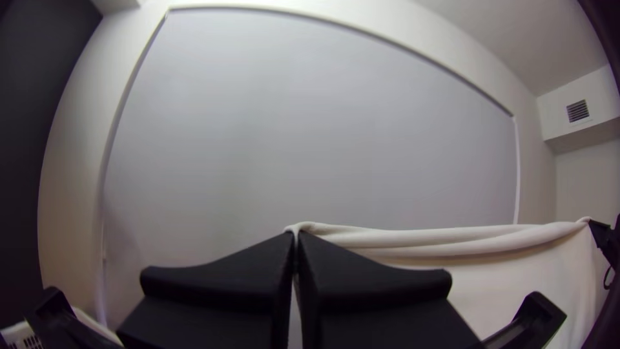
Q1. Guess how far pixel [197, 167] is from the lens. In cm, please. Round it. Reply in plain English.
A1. The camera sees pixel [197, 167] at a depth of 65 cm.

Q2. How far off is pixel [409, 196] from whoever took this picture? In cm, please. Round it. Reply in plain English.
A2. The depth of pixel [409, 196] is 68 cm.

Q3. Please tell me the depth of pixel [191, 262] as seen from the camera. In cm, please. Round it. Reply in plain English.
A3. The depth of pixel [191, 262] is 63 cm.

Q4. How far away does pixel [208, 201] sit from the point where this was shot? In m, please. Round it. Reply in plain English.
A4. The z-distance from the camera to pixel [208, 201] is 0.65 m.

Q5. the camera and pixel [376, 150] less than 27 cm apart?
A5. No.

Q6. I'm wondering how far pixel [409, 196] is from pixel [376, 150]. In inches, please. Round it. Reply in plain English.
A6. The vector from pixel [376, 150] to pixel [409, 196] has a length of 8 in.

